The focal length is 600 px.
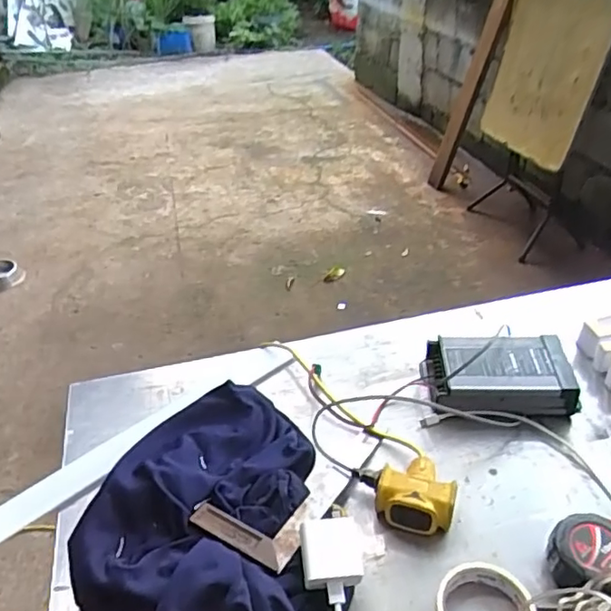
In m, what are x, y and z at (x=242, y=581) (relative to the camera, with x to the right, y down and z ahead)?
(-0.060, 0.262, 0.566)

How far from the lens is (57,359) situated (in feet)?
7.619

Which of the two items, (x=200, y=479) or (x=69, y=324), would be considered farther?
(x=69, y=324)

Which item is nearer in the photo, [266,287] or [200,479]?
[200,479]

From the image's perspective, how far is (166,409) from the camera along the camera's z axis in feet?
2.710

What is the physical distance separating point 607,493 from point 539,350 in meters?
0.200

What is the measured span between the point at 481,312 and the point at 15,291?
7.604 ft

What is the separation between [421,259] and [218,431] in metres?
1.890

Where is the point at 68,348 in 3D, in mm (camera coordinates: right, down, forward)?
(-932, 169, 2345)

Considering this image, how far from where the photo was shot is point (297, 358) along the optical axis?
884 mm

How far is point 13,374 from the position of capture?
2.251m

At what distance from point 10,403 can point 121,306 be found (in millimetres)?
582

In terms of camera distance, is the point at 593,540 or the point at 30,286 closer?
the point at 593,540

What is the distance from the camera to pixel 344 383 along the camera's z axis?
0.854 metres

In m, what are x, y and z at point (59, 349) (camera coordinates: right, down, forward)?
(-0.963, 0.172, 2.333)

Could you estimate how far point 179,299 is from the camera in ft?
7.882

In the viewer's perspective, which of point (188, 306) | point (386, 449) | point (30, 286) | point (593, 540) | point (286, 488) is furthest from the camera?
point (30, 286)

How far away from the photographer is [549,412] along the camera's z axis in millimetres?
766

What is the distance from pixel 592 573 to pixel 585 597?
1.24 inches

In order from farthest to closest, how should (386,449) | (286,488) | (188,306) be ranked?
(188,306) → (386,449) → (286,488)

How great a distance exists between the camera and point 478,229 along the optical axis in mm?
2679

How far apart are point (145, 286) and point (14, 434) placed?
2.662ft

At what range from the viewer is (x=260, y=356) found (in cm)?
90.1
